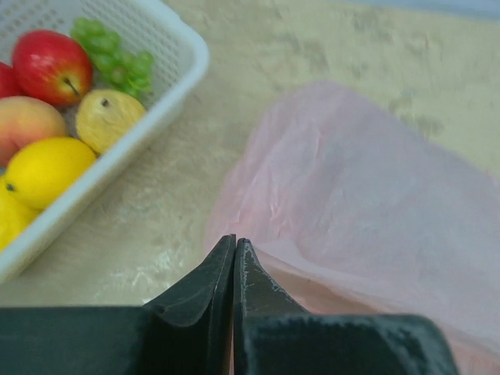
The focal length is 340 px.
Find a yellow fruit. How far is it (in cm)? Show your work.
Position in the image: (49, 164)
Edges: (15, 197), (74, 138)
Span in pixels = sqrt((74 - 15)^2 + (197 - 138)^2) = 83 px
Physical span: about 7.4 cm
Distance from the camera = focal length * physical span / span in pixels = 340 * 7.4 / 83 = 30.3 cm
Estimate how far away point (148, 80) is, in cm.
37.3
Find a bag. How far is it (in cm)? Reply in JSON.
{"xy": [387, 230], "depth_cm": 34.5}
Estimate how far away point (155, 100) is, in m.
0.418
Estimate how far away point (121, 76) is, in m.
0.367
